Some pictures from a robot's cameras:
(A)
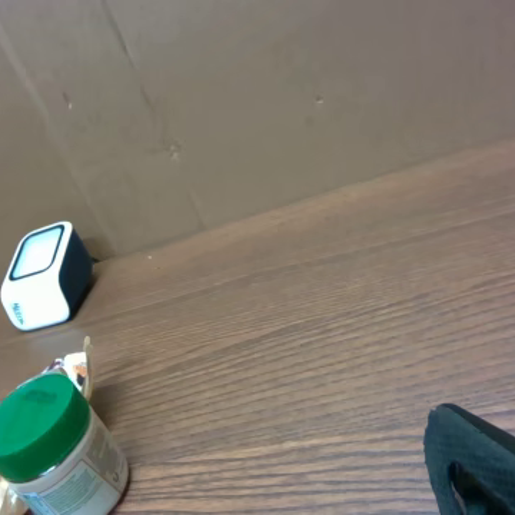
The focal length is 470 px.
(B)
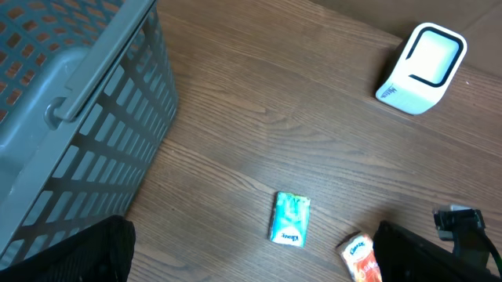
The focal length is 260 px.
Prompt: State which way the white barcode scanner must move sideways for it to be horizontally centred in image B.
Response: left

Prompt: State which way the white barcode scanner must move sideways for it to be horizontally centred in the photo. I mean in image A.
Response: right

